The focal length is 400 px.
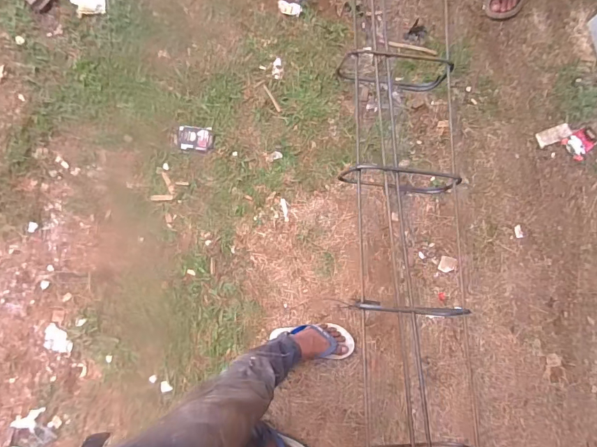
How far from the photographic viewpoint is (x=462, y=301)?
1.226m

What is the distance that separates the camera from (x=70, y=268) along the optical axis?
4.419 ft

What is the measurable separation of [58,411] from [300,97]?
50.16 inches

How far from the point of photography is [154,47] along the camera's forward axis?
4.847 ft

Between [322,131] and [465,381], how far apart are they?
3.003 feet

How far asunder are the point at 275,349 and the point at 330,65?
0.962 meters

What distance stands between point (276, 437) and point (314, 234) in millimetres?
605

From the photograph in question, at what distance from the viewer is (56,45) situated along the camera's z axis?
1496mm

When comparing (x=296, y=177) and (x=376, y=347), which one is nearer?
(x=376, y=347)

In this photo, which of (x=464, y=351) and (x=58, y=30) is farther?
(x=58, y=30)

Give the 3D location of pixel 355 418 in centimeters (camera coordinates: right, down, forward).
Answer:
(17.3, 58.3, 116.3)

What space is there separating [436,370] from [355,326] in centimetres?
28.4

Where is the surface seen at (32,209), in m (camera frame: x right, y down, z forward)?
(-0.882, -0.043, 1.381)

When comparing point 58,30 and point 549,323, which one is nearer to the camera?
point 549,323

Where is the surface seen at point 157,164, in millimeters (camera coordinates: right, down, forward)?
(-473, -195, 1386)

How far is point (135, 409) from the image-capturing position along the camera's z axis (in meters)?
1.243

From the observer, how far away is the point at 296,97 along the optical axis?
140.1 cm

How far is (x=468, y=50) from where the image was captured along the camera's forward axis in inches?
55.42

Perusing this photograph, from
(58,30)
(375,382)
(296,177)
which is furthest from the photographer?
(58,30)

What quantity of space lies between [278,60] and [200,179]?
49.5 centimetres

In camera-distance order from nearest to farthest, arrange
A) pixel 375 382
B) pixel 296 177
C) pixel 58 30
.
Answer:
pixel 375 382 → pixel 296 177 → pixel 58 30

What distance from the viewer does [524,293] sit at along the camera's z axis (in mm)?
1217

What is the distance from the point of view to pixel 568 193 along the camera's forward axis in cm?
130.1
